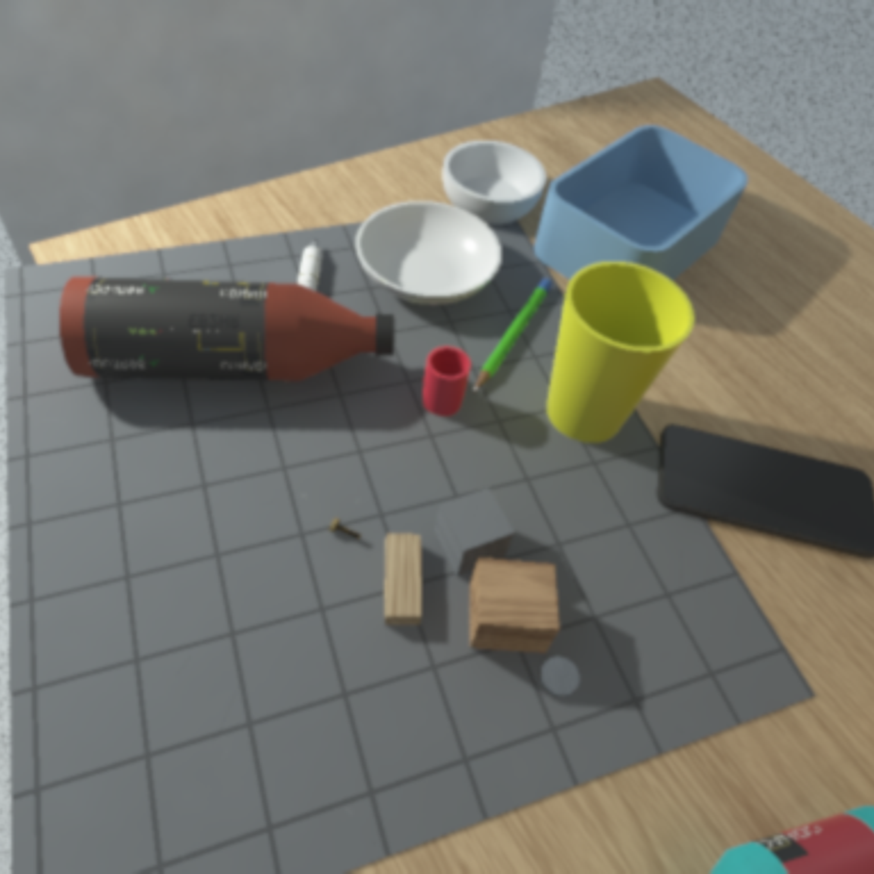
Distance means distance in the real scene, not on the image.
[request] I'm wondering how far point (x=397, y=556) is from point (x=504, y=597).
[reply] 7 centimetres
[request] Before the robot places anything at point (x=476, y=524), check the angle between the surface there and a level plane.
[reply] 0°
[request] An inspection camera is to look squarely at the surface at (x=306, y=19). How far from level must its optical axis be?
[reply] 0°
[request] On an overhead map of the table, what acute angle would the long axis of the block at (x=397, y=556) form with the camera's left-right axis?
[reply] 88°
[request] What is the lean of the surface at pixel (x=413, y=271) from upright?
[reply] 90°
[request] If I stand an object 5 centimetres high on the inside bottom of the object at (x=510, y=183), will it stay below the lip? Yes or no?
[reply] No
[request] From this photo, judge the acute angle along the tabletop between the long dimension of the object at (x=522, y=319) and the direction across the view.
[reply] 62°
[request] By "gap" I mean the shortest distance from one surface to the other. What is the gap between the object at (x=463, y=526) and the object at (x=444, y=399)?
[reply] 8 centimetres
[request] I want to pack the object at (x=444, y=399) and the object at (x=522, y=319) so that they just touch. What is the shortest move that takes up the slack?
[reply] 1 centimetre
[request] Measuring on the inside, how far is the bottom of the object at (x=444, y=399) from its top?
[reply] 4 centimetres
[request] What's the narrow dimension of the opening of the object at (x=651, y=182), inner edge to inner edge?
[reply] 11 centimetres
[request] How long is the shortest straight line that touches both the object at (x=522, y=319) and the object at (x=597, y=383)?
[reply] 4 centimetres
